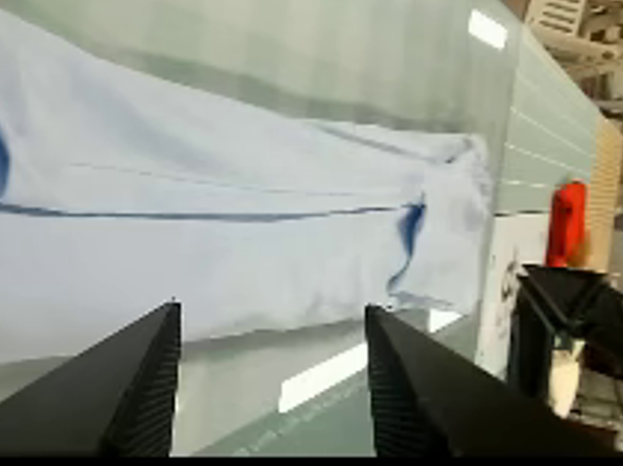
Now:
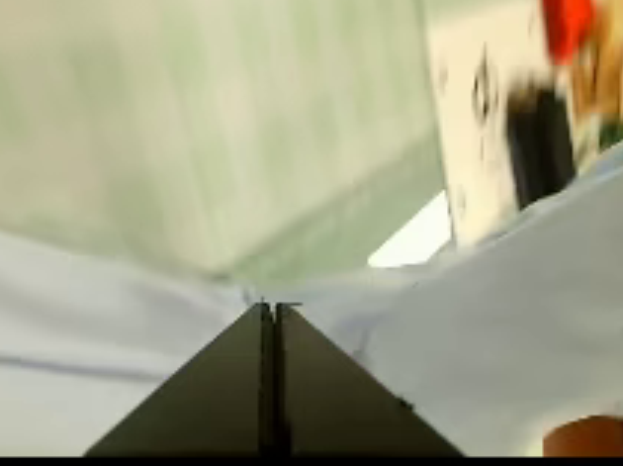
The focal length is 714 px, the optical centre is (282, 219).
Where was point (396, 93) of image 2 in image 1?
[469, 265]
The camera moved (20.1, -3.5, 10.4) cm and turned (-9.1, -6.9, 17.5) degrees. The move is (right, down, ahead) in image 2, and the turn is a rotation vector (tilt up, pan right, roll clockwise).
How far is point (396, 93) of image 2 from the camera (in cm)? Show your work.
Same point in image 1: (469, 265)
Lens distortion: small
Without the rotation = (469, 265) rotated by (9.1, 6.9, -17.5) degrees = (553, 78)
Disparity in x = 553 - 396 = 157 px
Pixels from centre = 553 - 282 = 271 px
Depth = (focal length * move right - pixels from centre * move ahead) / disparity = (714 * 20.1 - 271 * 10.4) / 157 = (14351.4 - 2818.4) / 157 = 11533 / 157 = 73.5 cm
